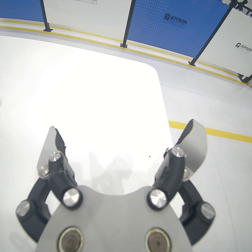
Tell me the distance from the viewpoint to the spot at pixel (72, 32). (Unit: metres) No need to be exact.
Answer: 1.96
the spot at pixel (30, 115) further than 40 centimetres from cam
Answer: no
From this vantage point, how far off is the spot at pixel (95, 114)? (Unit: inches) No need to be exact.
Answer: 10
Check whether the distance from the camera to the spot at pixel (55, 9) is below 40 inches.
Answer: no
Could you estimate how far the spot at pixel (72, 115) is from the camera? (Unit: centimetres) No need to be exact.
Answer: 24
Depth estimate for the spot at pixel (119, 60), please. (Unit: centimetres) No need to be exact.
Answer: 39
